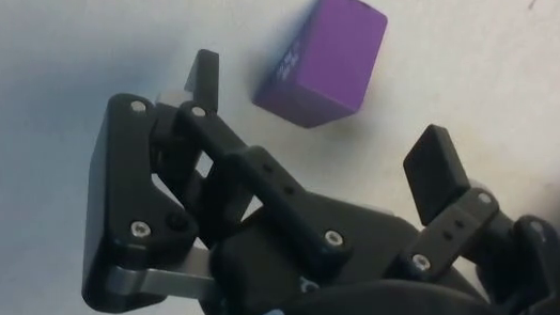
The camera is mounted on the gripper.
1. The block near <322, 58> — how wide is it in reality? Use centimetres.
The block near <322, 58>: about 3.5 centimetres.
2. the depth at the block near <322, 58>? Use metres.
The depth is 0.240 metres.
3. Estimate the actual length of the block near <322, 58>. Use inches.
Roughly 2.2 inches.
